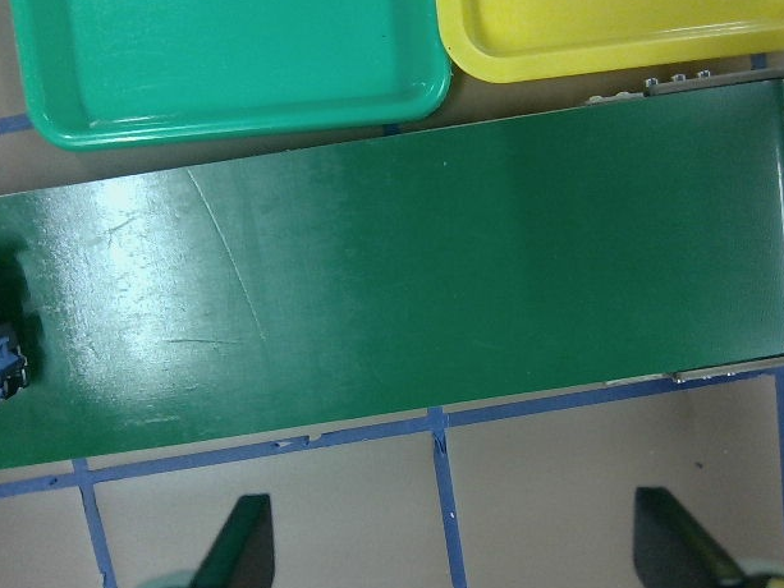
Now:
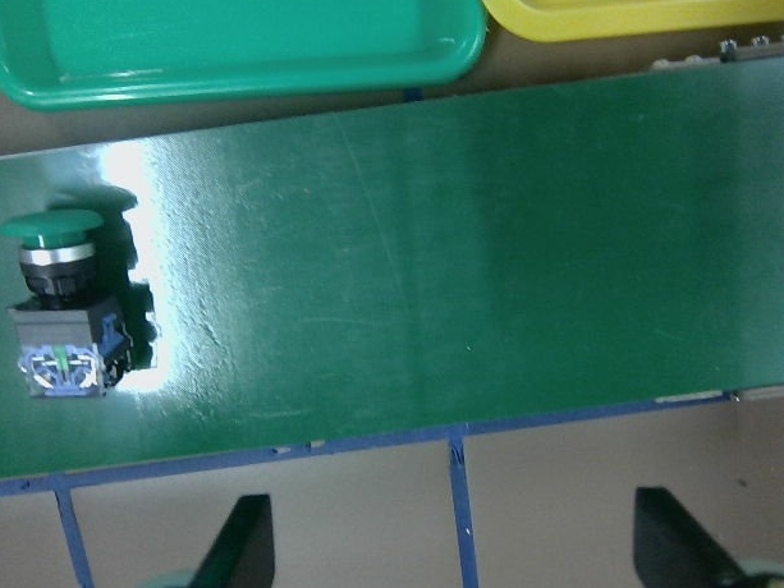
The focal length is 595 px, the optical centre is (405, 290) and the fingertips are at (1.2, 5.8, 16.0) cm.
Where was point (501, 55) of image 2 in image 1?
[467, 95]
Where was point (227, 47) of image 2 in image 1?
[231, 94]
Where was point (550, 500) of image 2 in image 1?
[526, 485]
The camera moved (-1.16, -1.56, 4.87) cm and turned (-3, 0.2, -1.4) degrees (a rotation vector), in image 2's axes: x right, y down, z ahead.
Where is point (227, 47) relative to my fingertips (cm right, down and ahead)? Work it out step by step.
Match in image 1: (231, 94)
Lens distortion: small
Corrected for the turn = (231, 94) rotated by (3, -0.2, 1.4) degrees = (231, 54)
Disparity in y = 54 − 47 = 7 px, too small to triangulate
Estimated depth ≈ 31.8 cm
Right of the camera = (x − centre x) × depth / focal length = (227 − 405) × 31.8 / 595 = -9.5 cm
Down from the camera = (y − centre y) × depth / focal length = (47 − 290) × 31.8 / 595 = -13.0 cm
Offset = (right, down, depth) − fingertips = (-9.5, -13.0, 31.8) − (1.2, 5.8, 16.0) = (-10.7, -18.8, 15.8) cm
Is that point where the fingertips would close? no
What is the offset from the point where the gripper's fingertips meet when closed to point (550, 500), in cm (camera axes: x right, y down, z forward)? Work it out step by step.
Match in image 1: (526, 485)
Lens distortion: small
Corrected for the turn = (526, 485) rotated by (3, -0.2, 1.4) degrees = (518, 454)
Disparity in y = 454 − 500 = -46 px
Pixels from centre = 454 − 290 = 164 px
Depth = (focal length × move down − pixels from centre × move ahead) / disparity = (595 × (-1.56) − 164 × 4.87) / (-46) = (-928.2 − 798.68) / (-46) = -1726.88 / (-46) = 37.5 cm
Right of the camera = (x − centre x) × depth / focal length = (550 − 405) × 37.5 / 595 = 9.1 cm
Down from the camera = (y − centre y) × depth / focal length = (500 − 290) × 37.5 / 595 = 13.2 cm
Offset = (right, down, depth) − fingertips = (9.1, 13.2, 37.5) − (1.2, 5.8, 16.0) = (7.9, 7.4, 21.5) cm
Is that point where the fingertips would close? no
